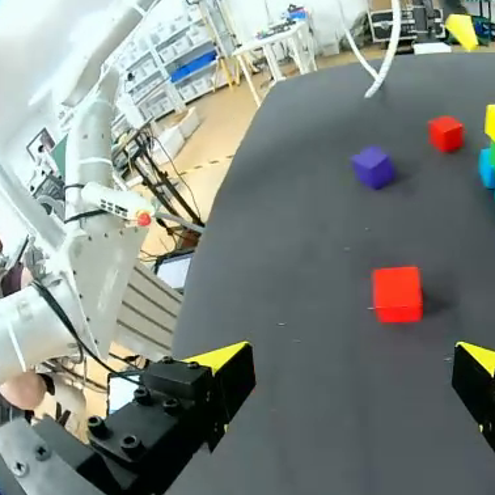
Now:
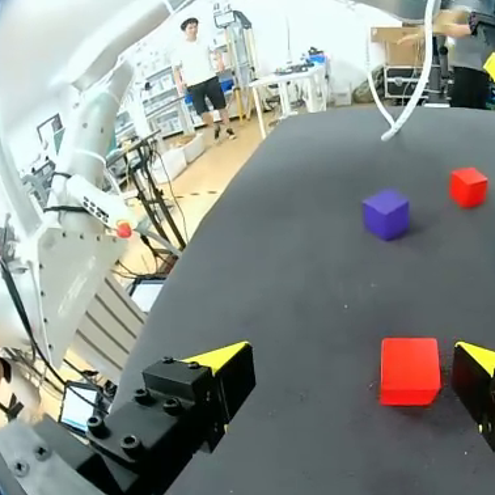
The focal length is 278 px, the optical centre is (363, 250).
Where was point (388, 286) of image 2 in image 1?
[378, 228]
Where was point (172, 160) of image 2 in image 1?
[169, 140]
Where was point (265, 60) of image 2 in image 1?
[244, 25]
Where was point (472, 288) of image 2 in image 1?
[449, 224]
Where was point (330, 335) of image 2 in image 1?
[335, 274]
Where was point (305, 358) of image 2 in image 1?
[317, 294]
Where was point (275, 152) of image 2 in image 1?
[270, 121]
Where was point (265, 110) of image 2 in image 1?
[253, 73]
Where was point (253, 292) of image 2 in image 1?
[269, 249]
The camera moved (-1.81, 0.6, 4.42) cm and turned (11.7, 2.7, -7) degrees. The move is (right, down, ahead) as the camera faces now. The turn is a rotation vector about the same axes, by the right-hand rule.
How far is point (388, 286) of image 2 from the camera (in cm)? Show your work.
In image 1: (378, 228)
Lens distortion: small
Corrected for the turn = (378, 228) rotated by (-11.7, -2.7, 7) degrees = (364, 286)
Parallax in x = 364 - 388 = -24 px
Pixels from centre = 364 - 363 = 1 px
Depth = (focal length × move right - pixels from centre × move ahead) / parallax = (278 × (-1.81) - 1 × 4.42) / (-24) = (-503.18 - 4.42) / (-24) = -507.6 / (-24) = 21.2 cm
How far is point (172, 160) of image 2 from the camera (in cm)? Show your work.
In image 1: (169, 140)
Lens distortion: too large to triangulate
Depth ≈ 221.8 cm
